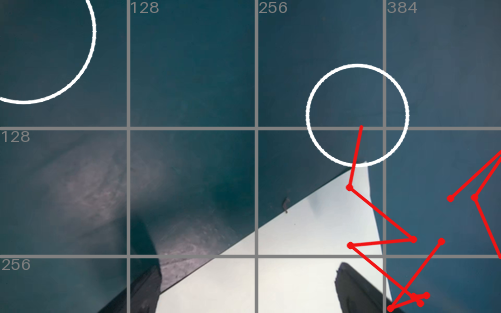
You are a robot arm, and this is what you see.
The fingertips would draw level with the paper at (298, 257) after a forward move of 2.1 cm.
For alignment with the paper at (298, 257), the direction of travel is right.
